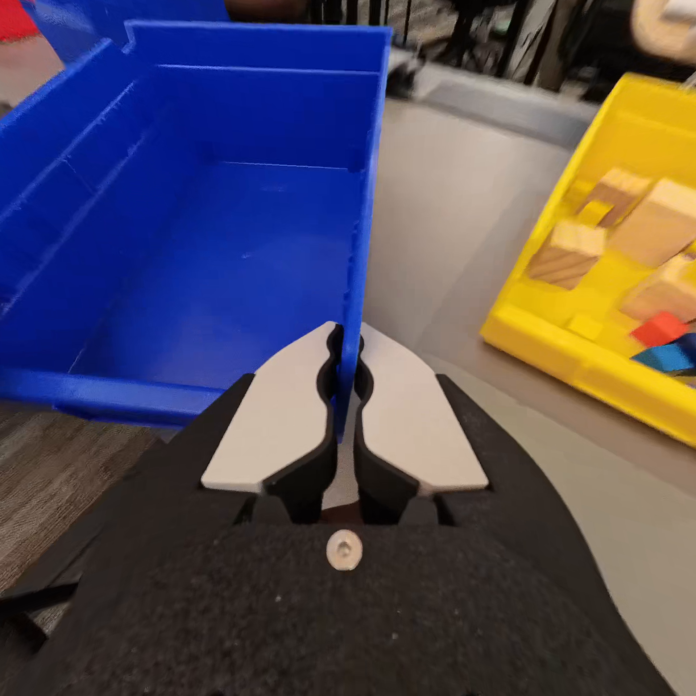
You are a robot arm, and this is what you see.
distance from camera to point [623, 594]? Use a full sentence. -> Looking through the camera, point [623, 594] is about 161 mm away.
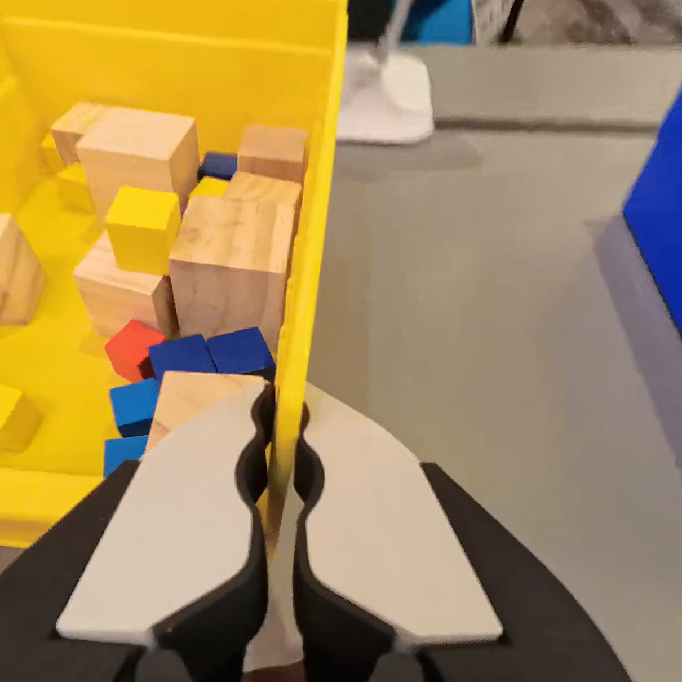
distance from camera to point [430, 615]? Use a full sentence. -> Looking through the camera, point [430, 615] is about 62 mm away.
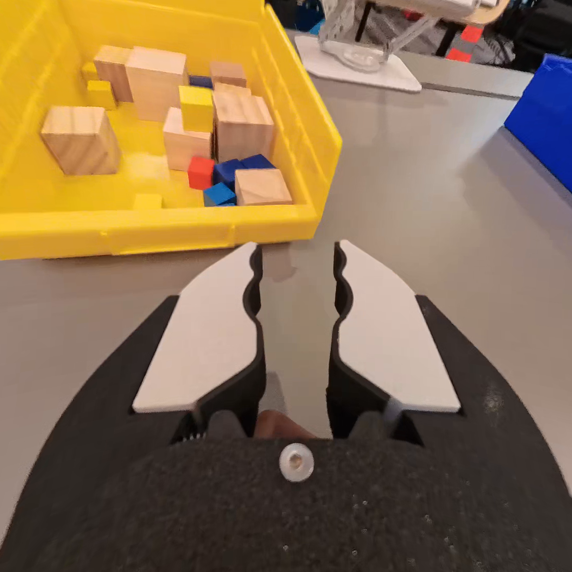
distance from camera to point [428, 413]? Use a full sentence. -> Looking through the camera, point [428, 413] is about 61 mm away.
